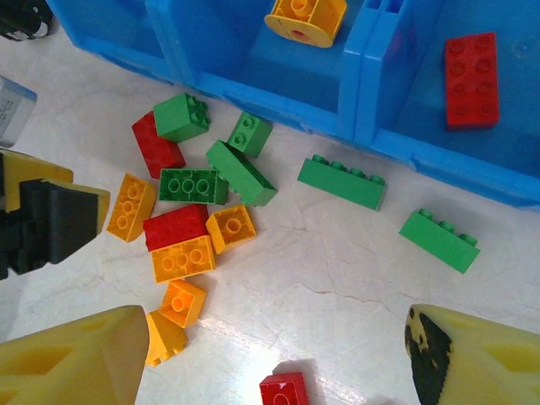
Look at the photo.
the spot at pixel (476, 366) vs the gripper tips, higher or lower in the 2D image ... lower
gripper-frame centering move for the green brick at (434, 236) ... 10.8 cm right; 6.0 cm down
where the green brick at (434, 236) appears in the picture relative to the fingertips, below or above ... above
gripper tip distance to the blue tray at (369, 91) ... 15.1 cm
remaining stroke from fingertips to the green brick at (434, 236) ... 13.1 cm
